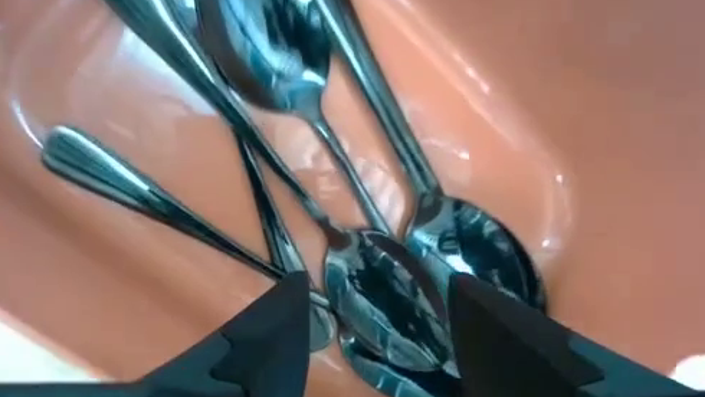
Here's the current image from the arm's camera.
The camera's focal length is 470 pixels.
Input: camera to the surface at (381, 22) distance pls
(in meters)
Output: 0.198 m
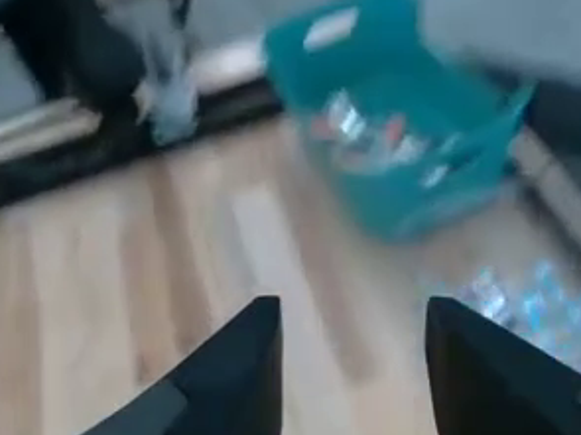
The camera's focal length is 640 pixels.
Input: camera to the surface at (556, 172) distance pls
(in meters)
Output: 0.609 m
